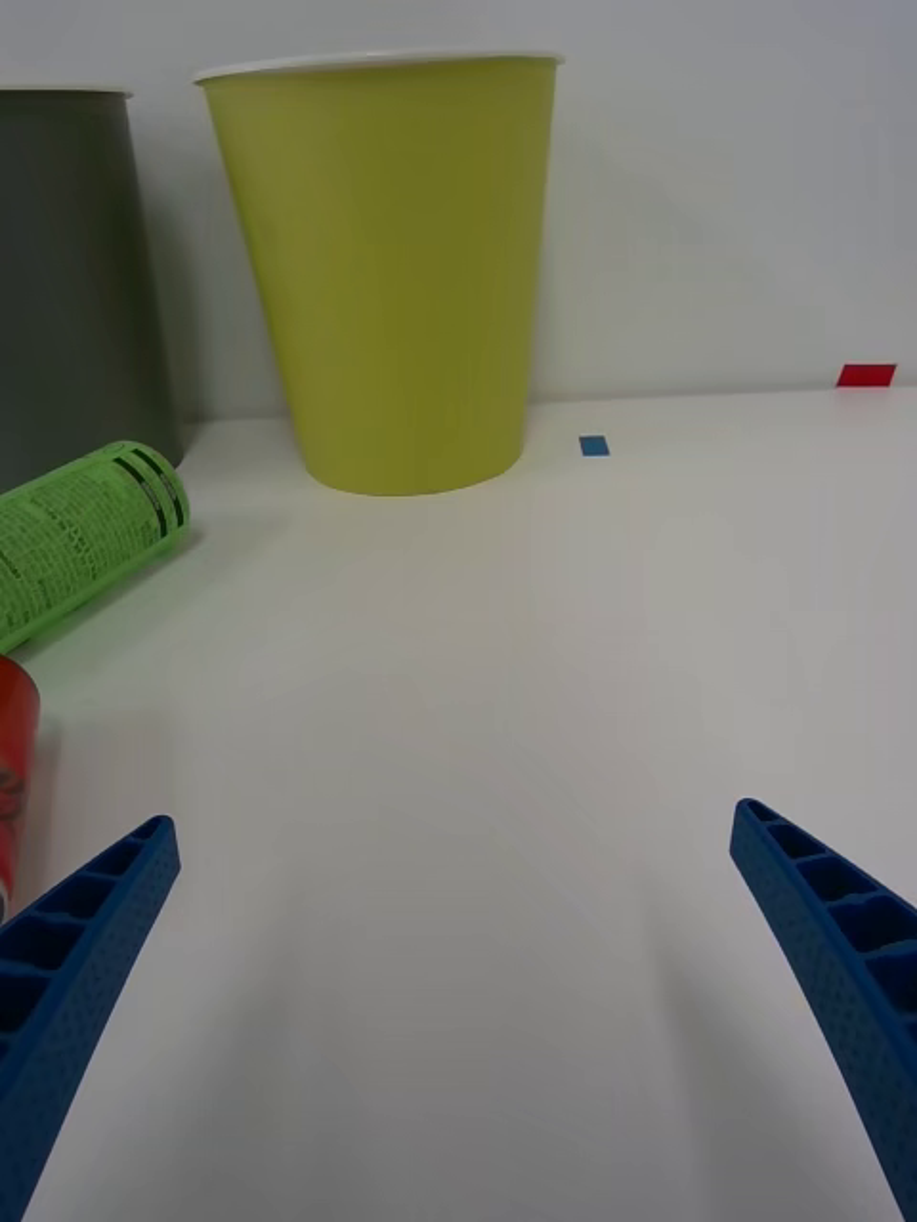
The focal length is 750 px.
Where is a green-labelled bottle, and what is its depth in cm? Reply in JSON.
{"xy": [56, 545], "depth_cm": 34.8}
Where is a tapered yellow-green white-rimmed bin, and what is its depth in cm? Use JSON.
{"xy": [392, 249], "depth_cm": 39.4}
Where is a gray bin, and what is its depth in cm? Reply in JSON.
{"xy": [81, 340], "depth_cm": 45.2}
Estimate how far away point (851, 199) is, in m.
0.548
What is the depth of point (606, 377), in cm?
62.2
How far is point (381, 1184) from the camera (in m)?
0.169
